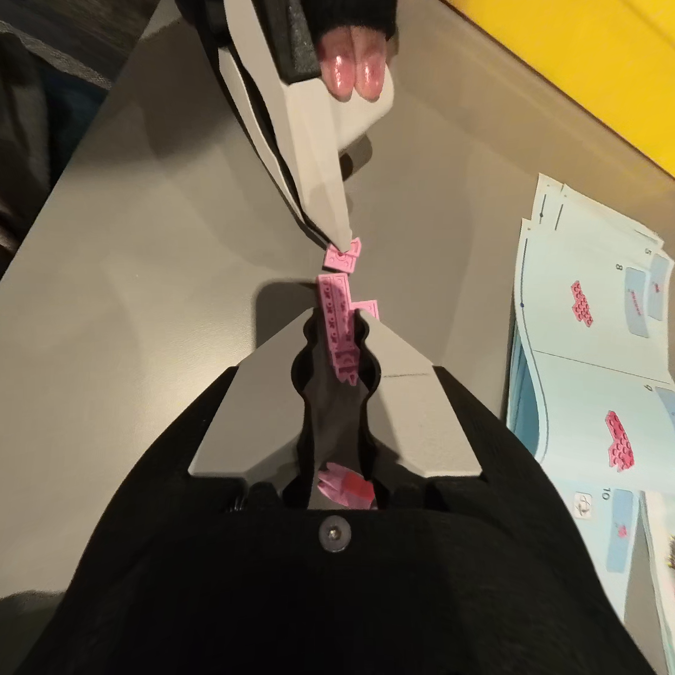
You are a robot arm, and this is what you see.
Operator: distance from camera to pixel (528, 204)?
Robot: 20.0 centimetres.
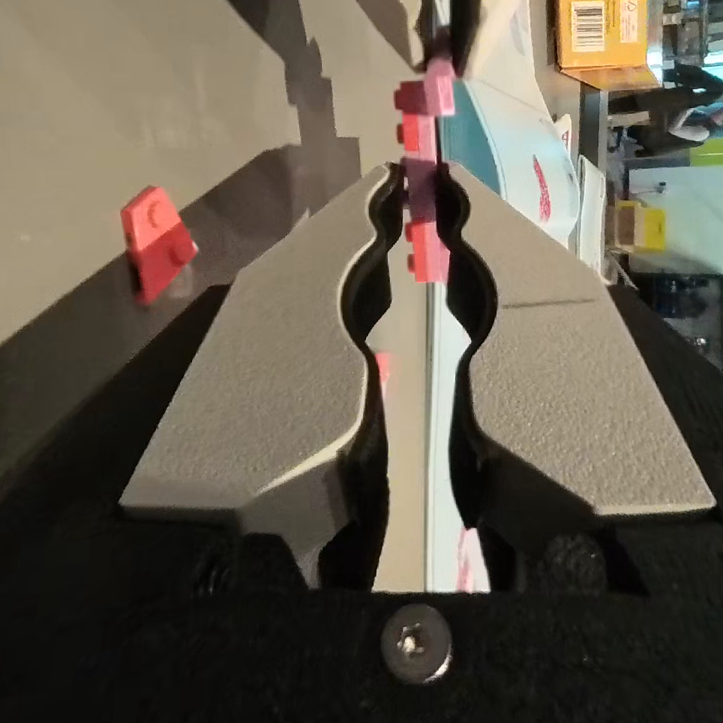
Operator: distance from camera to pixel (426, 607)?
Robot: 5.8 centimetres.
